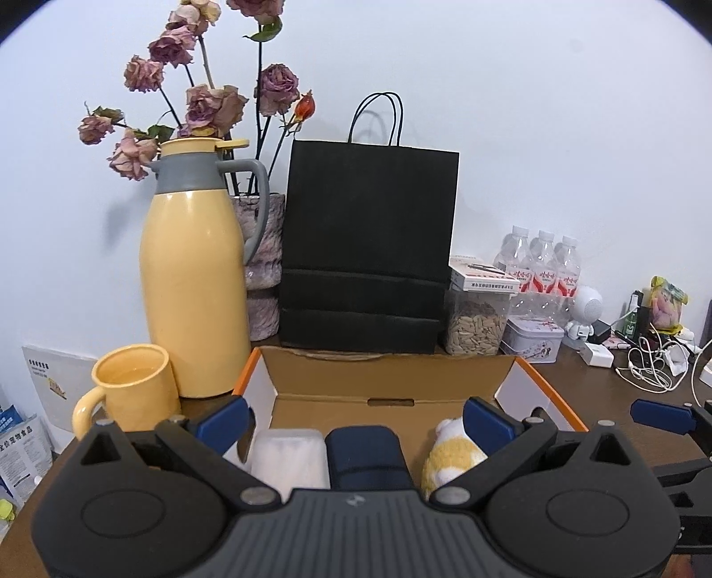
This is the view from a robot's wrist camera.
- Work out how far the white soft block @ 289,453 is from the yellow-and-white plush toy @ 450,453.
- Approximately 133 millimeters.
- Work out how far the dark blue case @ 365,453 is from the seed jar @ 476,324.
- Approximately 324 millimeters.
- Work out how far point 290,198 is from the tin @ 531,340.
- Approximately 458 millimeters.
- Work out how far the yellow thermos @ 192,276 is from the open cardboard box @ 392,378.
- Approximately 263 millimeters.
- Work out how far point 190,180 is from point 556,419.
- Approximately 477 millimeters.
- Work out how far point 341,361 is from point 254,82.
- Approximately 521 millimeters.
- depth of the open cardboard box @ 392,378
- Approximately 397 millimeters.
